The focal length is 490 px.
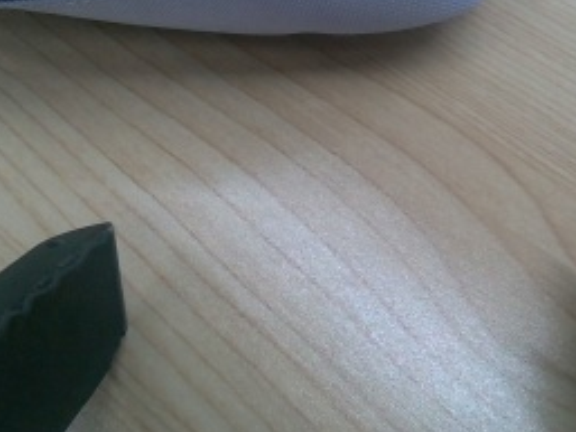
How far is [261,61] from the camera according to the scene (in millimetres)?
127

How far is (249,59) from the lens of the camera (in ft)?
0.417

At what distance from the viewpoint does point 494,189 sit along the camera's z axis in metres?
0.106

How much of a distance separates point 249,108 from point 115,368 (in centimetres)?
6.5

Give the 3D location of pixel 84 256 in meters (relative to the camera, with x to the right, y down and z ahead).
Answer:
(-0.029, 0.006, 0.070)

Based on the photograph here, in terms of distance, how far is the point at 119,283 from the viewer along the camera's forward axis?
3.29 inches

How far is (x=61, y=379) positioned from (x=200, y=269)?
0.130ft

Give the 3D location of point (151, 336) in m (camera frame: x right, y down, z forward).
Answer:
(-0.026, 0.024, 0.096)

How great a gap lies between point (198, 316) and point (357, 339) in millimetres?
32

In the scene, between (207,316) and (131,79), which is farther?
(131,79)

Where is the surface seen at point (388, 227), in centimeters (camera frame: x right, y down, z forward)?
(2.2, 0.2, 10.4)

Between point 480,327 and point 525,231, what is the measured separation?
24 mm

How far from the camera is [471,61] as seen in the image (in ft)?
0.403

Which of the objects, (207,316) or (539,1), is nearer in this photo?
(207,316)

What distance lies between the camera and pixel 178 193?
0.362 feet

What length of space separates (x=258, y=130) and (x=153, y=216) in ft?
0.103

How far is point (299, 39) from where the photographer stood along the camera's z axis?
0.129m

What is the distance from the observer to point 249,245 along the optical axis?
10.4cm

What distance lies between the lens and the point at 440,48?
12.6 centimetres

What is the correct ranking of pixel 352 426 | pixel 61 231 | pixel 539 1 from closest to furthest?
pixel 352 426, pixel 61 231, pixel 539 1

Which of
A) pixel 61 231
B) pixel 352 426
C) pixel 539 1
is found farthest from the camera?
pixel 539 1

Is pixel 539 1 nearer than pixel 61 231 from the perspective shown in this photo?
No

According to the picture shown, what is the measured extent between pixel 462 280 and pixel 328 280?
0.027 meters
